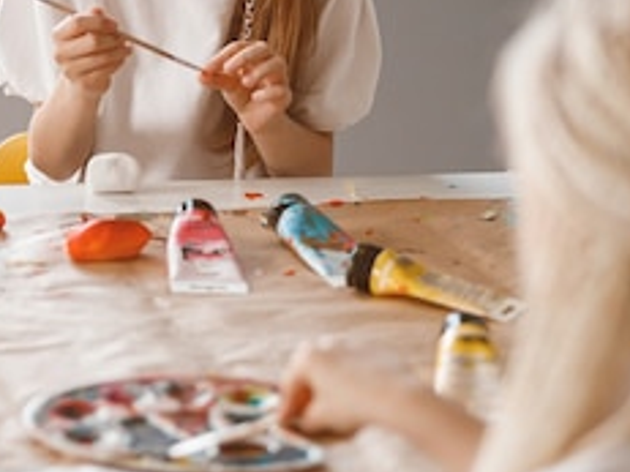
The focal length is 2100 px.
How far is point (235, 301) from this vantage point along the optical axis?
1.81m

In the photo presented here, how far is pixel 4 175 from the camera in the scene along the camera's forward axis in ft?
8.03

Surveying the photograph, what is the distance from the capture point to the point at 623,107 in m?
1.02

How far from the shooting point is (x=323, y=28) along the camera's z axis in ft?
7.92

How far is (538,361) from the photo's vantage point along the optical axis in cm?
108

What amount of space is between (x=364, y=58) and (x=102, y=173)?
433 millimetres

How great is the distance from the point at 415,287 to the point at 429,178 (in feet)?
1.51

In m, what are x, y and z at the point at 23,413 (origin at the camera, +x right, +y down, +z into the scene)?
(-0.21, 0.13, 1.51)

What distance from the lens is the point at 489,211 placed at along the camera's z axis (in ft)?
7.01

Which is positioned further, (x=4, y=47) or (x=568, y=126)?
(x=4, y=47)

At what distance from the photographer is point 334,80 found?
7.84 feet

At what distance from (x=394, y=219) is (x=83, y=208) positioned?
0.31 m

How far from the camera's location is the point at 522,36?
3.61ft

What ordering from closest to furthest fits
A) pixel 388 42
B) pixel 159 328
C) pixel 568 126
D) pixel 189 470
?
pixel 568 126 < pixel 189 470 < pixel 159 328 < pixel 388 42

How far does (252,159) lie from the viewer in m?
2.39

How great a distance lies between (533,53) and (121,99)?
1.40 m

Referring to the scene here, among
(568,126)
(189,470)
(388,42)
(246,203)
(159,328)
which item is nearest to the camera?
(568,126)

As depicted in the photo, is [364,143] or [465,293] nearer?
[465,293]

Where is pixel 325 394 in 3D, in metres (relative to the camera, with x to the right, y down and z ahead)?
(0.01, 0.11, 1.48)

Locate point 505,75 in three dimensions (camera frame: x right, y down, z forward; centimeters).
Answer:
(10, -8, 110)

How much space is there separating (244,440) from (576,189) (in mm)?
517

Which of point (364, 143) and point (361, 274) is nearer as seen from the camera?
point (361, 274)

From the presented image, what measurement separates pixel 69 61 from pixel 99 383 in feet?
2.20
